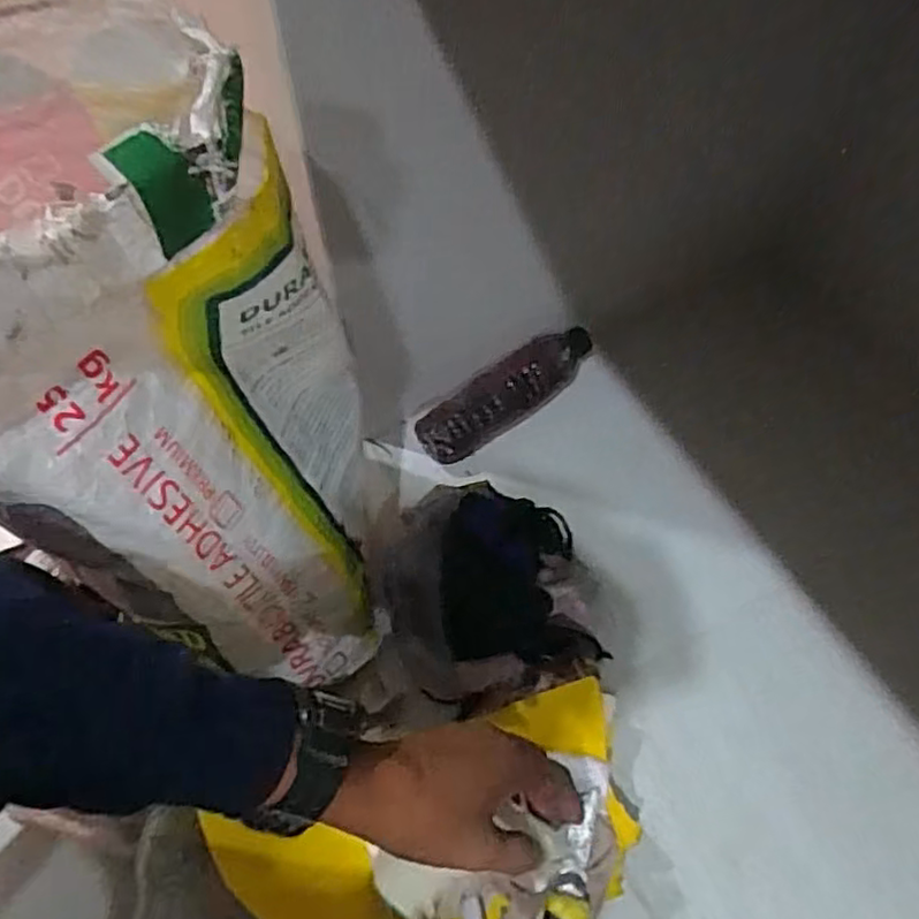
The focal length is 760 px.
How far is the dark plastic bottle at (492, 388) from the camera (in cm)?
79.6
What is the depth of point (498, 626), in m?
0.618
